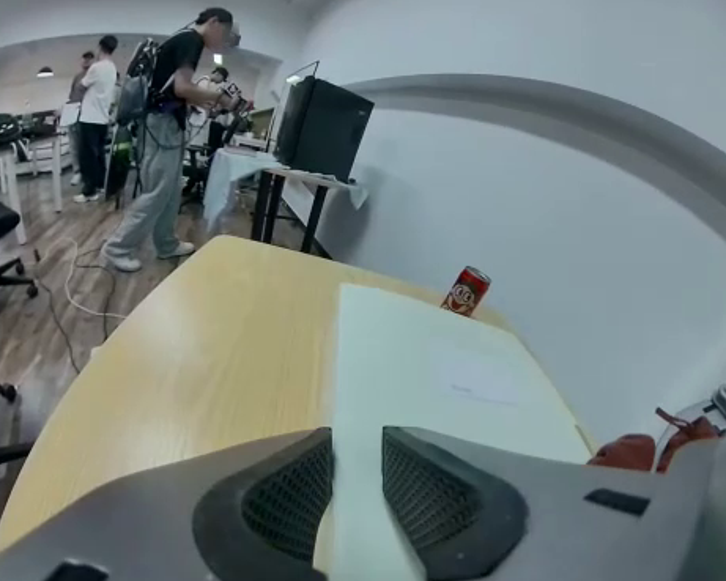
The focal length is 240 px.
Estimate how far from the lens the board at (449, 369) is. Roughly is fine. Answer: 17 centimeters
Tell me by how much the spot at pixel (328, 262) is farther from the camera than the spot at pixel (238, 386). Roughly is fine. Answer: 24 centimeters
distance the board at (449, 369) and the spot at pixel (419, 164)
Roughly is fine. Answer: 140 centimeters
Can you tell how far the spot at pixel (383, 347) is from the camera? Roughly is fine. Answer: 17 centimeters
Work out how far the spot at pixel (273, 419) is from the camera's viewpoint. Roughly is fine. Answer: 15 centimeters
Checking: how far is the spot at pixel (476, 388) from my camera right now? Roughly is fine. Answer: 17 centimeters
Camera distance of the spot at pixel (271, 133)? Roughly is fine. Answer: 342 centimeters
